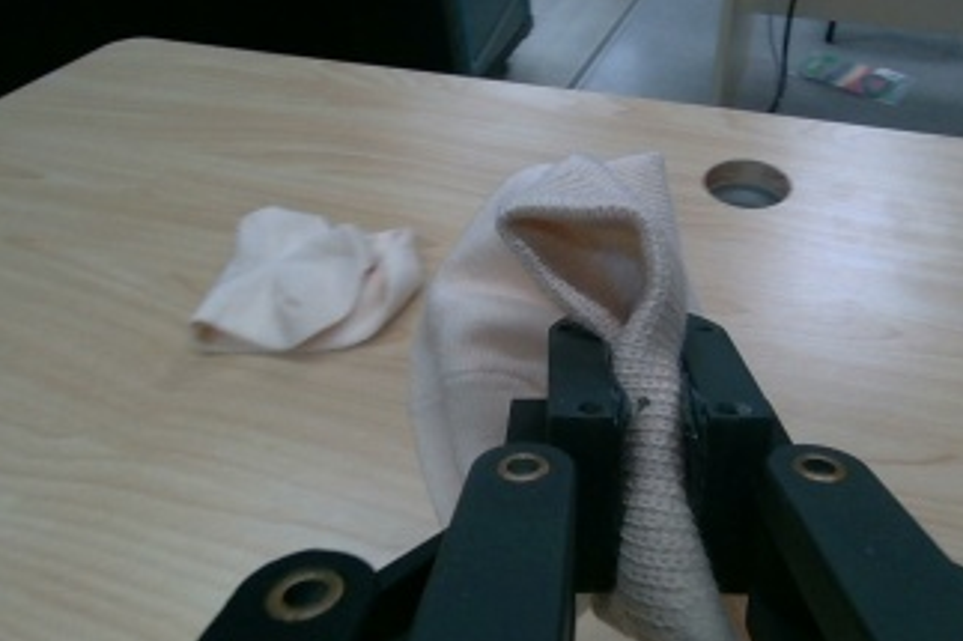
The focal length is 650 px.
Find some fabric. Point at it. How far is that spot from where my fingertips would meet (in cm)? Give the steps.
Where the fingertips would meet: at (631, 368), depth ≈ 11.2 cm
Fabric: at (320, 278), depth ≈ 30.4 cm
Ahead = object depth - fingertip depth = 30.4 - 11.2 = 19.2 cm
Right of the fingertips ≈ -13.1 cm
Down from the fingertips ≈ -3.1 cm
Total distance = √(ahead² + right² + down²) = √(19.2² + (-13.1)² + (-3.1)²) = 23.4 cm
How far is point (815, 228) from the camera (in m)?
0.345
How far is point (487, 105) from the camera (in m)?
0.450
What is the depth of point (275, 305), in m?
0.297
